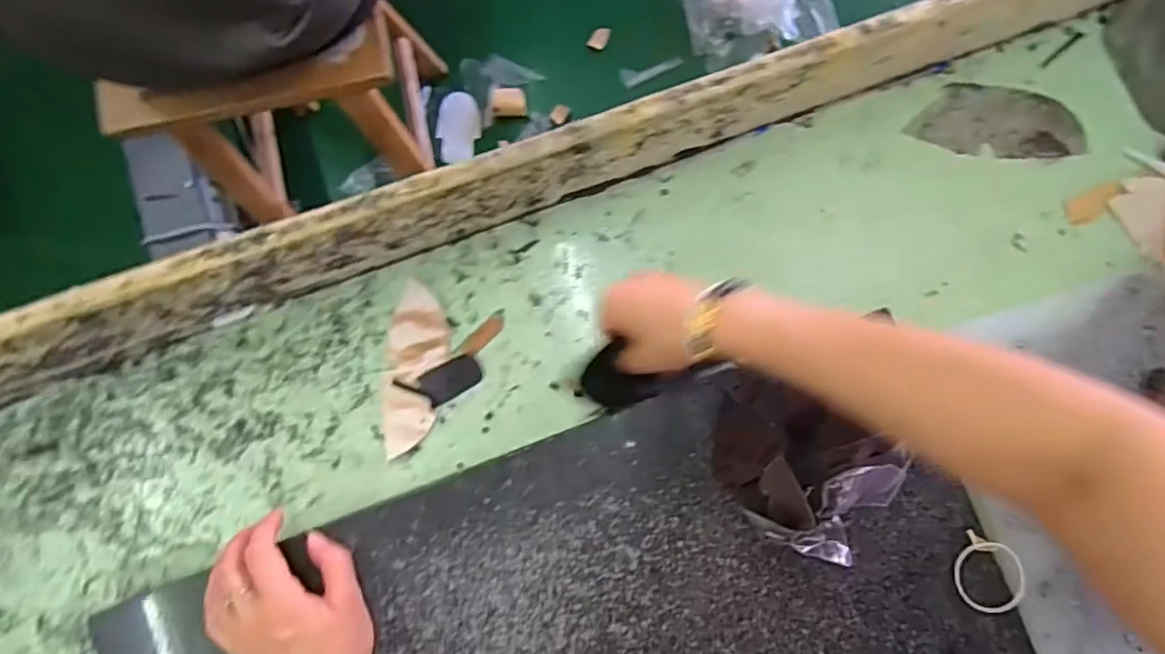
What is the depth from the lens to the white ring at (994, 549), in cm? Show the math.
Edge pixels: (973, 530), (973, 610)
Physical size parallel to the image plane ≈ 5.8 cm
Size in pixels = 610 − 530 = 80 px
Focal length ≈ 620 px
Depth = focal length × physical size / size in pixels = 620 × 5.8 / 80 = 45.0 cm
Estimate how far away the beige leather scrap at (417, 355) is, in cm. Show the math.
Edge pixels: (414, 279), (399, 457)
Physical size parallel to the image plane ≈ 14.1 cm
Size in pixels = √((414 − 399)² + (457 − 279)²) = 179 px
Depth = focal length × physical size / size in pixels = 620 × 14.1 / 179 = 48.8 cm
